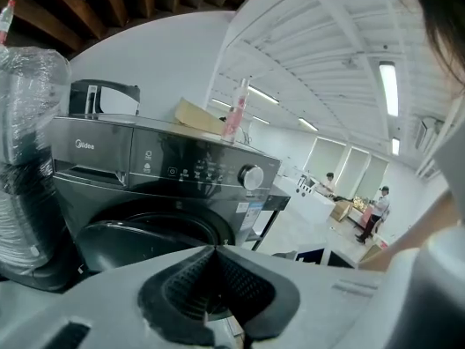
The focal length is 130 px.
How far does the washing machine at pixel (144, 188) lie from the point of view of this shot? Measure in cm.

approx. 26.2 cm

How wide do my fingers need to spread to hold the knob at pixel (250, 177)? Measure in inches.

approx. 2.5 in

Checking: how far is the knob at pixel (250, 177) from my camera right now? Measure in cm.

approx. 32.4 cm

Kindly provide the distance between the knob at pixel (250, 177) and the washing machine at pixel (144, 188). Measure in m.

approx. 0.246 m

